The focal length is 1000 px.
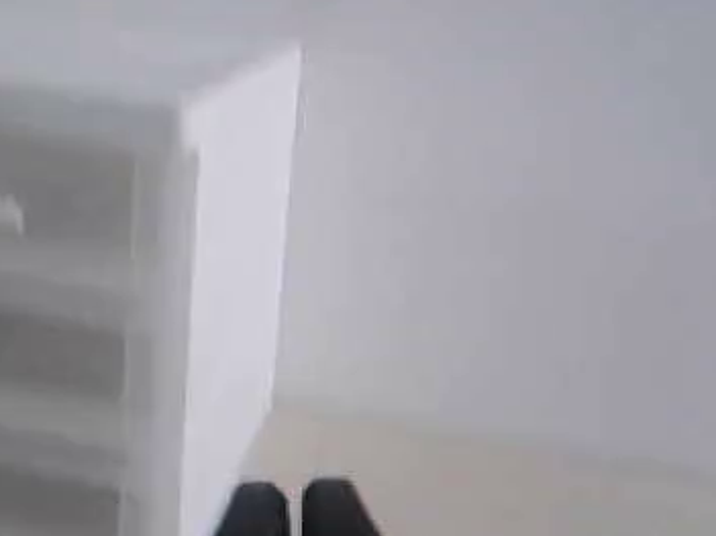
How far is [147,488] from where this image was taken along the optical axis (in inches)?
18.68

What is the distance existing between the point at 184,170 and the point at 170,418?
0.122 m

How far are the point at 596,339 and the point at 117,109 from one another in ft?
1.236

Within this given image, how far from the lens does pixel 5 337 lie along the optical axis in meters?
0.460

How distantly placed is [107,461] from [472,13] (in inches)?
13.67

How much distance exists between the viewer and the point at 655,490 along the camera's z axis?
68.2 centimetres

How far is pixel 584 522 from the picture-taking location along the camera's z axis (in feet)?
2.069

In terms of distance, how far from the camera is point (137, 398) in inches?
18.24

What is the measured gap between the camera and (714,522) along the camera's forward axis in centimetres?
64.8

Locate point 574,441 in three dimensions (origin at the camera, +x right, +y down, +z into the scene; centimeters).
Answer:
(14.5, 11.7, 68.7)

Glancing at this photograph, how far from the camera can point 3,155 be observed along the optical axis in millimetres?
426

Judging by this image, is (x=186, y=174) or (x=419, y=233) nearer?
(x=186, y=174)

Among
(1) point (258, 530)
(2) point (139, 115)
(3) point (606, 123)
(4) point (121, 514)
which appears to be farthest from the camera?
(3) point (606, 123)

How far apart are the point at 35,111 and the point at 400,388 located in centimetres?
35.7

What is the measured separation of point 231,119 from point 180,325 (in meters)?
0.104

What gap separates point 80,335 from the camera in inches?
17.79

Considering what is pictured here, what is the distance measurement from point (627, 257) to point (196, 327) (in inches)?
12.11

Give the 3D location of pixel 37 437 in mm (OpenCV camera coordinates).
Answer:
(-153, 81, 475)

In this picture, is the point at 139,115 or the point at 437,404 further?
the point at 437,404

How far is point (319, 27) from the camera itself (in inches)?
25.23

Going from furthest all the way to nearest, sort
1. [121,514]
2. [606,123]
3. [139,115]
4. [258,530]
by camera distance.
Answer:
[606,123] > [121,514] > [139,115] > [258,530]

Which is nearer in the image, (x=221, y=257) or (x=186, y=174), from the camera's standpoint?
(x=186, y=174)

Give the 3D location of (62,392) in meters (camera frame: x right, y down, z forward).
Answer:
(-0.139, 0.058, 0.465)
